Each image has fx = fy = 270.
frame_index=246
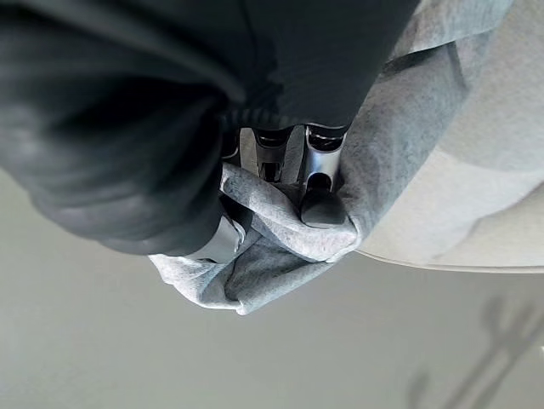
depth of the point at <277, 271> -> About 5.5 in
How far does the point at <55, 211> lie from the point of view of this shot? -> About 2.4 in
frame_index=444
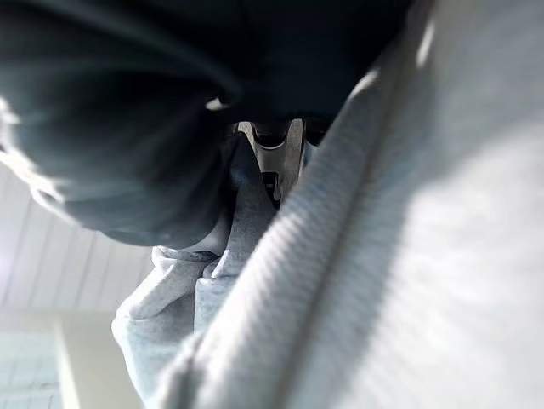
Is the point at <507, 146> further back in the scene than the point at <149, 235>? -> No
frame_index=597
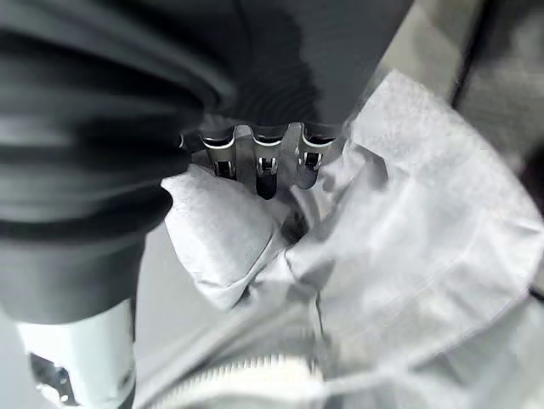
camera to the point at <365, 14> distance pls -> About 2.5 in
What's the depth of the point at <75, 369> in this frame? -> About 2.7 in
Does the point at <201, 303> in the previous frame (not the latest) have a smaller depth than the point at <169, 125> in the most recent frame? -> No
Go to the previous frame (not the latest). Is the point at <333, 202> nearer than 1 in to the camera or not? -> No
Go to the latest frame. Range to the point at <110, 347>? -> About 2.8 in
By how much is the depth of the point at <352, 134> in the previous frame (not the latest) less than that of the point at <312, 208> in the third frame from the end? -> 1.8 in
